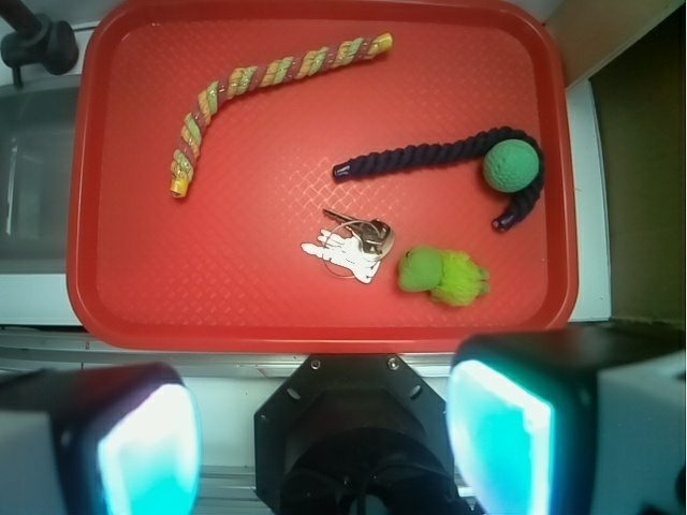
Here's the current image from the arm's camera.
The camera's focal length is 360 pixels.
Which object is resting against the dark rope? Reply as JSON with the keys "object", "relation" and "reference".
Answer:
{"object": "green ball", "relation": "next to", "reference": "dark rope"}
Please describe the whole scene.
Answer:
Several small items are spread out on a red surface with a raised rim, including two twisted rope-like pieces, a round green item, a bunch of metal and white pieces on a ring, and a fuzzy green toy. Part of a grey sink is visible at the left, and the gripper's two glowing fingers are at the bottom.
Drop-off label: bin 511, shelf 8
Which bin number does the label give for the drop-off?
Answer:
Bin 511
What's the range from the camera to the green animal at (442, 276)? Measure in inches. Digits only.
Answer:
10.1
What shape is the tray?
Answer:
The tray is a rectangle with rounded corners.
